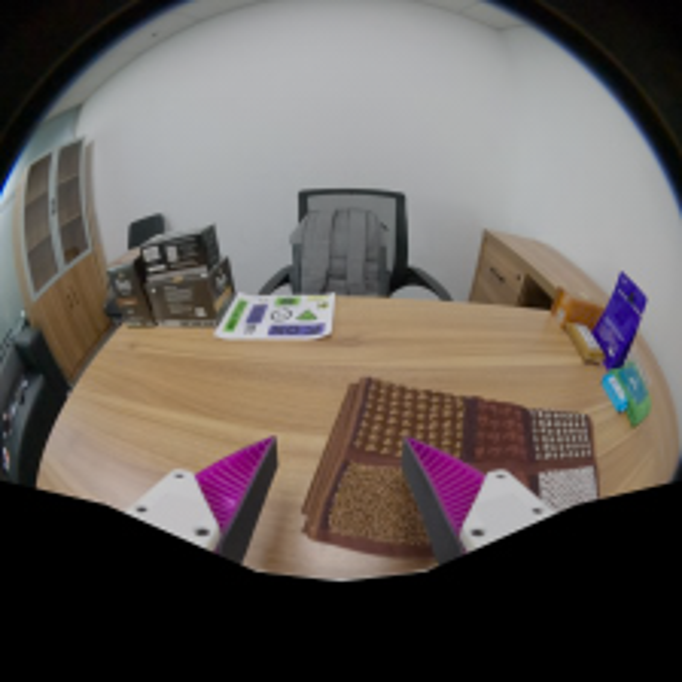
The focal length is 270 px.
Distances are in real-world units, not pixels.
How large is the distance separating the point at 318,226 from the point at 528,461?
84.4 cm

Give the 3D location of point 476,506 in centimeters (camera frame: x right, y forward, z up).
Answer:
(5.0, 7.4, -6.2)

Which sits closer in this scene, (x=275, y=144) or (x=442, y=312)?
(x=442, y=312)

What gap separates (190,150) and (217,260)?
1.387m

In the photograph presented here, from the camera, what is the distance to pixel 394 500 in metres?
0.200

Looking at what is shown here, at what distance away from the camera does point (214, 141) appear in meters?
1.070

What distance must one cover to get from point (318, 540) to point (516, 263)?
1062mm

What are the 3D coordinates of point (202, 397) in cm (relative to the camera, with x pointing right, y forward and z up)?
(-18.0, 30.6, -7.4)

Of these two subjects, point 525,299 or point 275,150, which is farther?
point 275,150

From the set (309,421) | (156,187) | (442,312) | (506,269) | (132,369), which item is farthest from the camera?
(156,187)

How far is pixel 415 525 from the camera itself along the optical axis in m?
0.179

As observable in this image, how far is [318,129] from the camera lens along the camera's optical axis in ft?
3.557

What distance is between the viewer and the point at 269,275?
161.5cm

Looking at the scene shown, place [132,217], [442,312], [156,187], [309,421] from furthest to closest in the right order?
1. [132,217]
2. [156,187]
3. [442,312]
4. [309,421]

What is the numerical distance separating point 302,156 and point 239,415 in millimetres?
1405

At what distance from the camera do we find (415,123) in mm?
1037

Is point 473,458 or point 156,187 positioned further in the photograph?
point 156,187

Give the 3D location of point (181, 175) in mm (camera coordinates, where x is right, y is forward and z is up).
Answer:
(-990, 1170, 1019)

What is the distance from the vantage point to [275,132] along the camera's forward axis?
1.081 m

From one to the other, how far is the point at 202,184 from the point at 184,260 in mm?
1328

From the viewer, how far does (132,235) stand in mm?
1286

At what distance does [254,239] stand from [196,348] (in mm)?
1289

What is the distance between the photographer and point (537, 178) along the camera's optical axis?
1.006 meters
